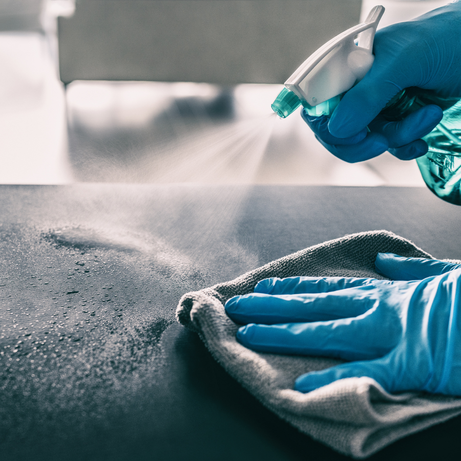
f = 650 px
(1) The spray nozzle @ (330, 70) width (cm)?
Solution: approximately 3.4 centimetres
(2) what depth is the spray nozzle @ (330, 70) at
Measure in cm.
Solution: approximately 44.1 centimetres
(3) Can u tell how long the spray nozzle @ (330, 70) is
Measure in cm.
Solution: approximately 10.0 centimetres
